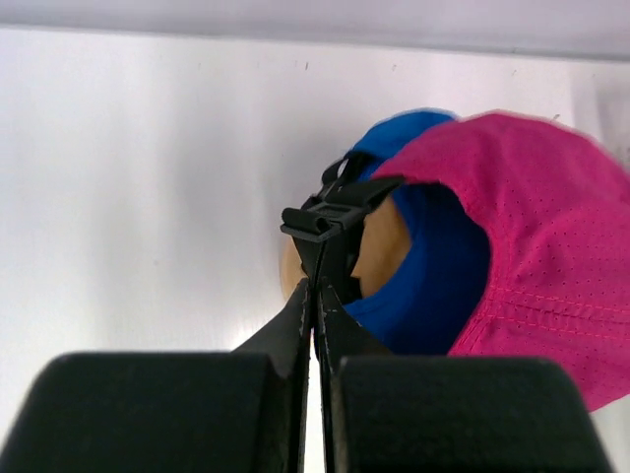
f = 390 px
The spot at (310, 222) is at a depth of 149 mm.
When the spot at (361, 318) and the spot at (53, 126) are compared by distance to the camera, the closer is the spot at (361, 318).
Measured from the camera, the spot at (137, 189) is 357 mm away.
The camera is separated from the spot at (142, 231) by 354 mm.
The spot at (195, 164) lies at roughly 371 mm from the camera.
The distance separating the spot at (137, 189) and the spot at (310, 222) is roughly 269 mm.
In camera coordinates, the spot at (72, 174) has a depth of 346 mm.
